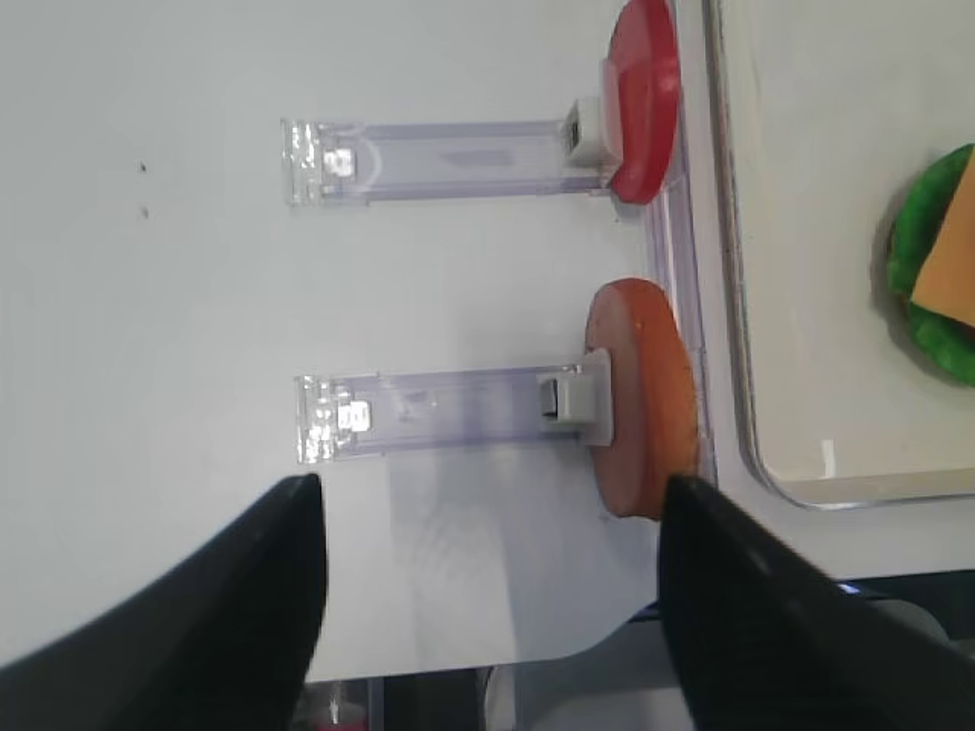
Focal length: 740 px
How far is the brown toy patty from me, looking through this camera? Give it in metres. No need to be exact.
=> 0.25 meters
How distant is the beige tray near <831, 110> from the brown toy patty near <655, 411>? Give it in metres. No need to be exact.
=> 0.21 meters
